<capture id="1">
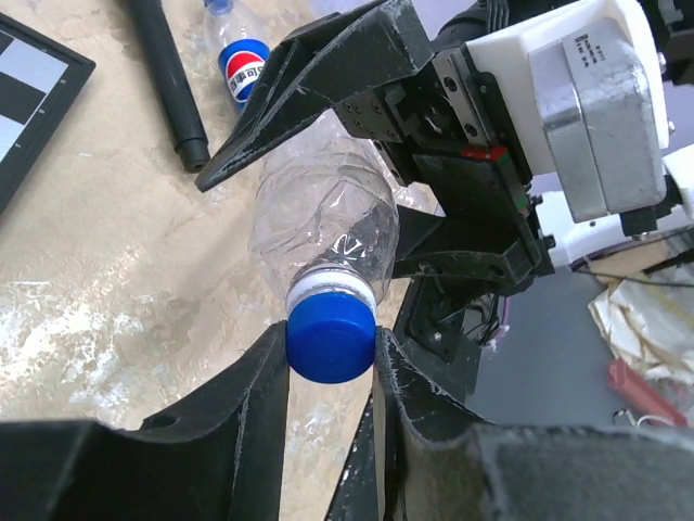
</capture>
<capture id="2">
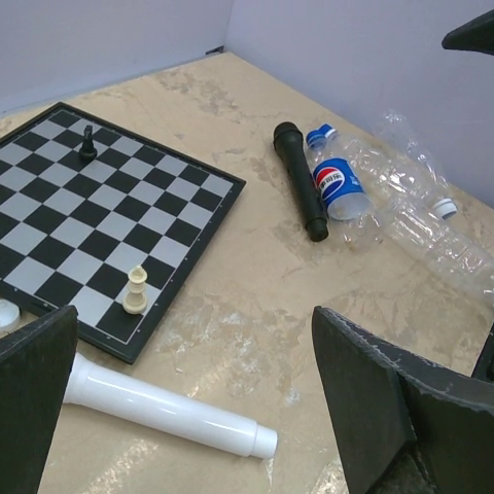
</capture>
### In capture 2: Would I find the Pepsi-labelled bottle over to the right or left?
Right

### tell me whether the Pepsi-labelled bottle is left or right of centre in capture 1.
Left

